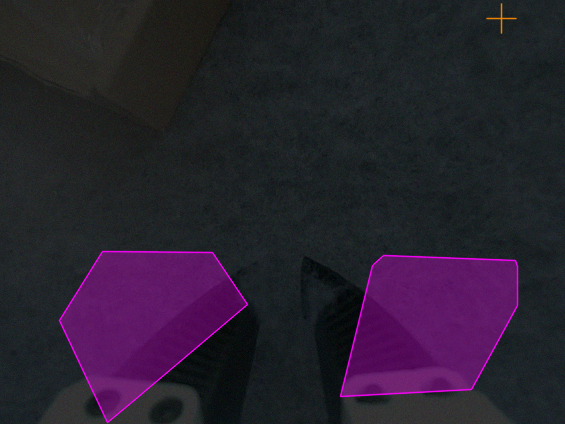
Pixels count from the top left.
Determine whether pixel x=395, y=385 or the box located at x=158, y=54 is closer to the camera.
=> Pixel x=395, y=385.
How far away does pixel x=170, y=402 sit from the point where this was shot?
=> 75 mm.
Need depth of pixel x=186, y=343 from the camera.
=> 97 mm.
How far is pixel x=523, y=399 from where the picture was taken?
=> 122 mm.
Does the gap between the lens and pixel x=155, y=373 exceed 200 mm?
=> No.
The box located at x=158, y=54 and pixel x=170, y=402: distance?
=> 97 mm.
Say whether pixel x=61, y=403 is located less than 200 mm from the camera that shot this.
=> Yes.
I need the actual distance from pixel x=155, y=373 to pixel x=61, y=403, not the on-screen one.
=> 19 mm.
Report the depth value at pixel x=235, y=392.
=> 101 mm.
